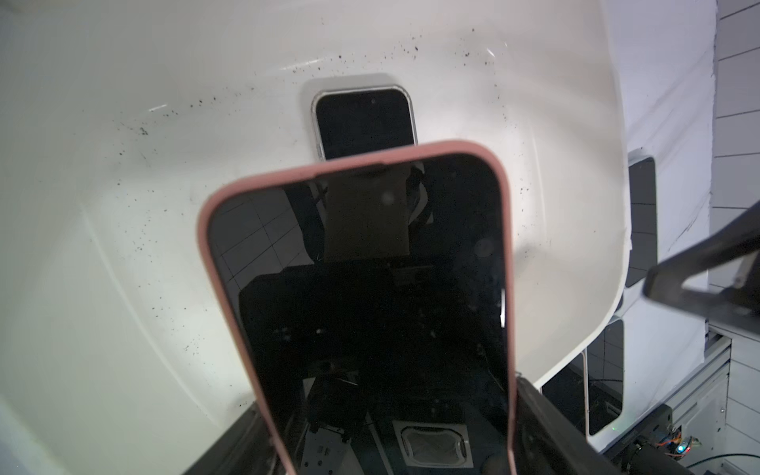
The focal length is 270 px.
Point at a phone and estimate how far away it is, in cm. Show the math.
Position in the image: (365, 295)
Edges: (225, 319), (512, 305)
Apparent span = √((512 − 225)² + (319 − 305)²) = 287 px
Real span ≈ 8.0 cm
Distance from the camera = focal length × real span ÷ apparent span = 270 × 8.0 ÷ 287 = 7.5 cm
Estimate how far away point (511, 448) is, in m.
0.084
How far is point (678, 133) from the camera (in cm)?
35.5
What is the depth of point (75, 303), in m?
0.158
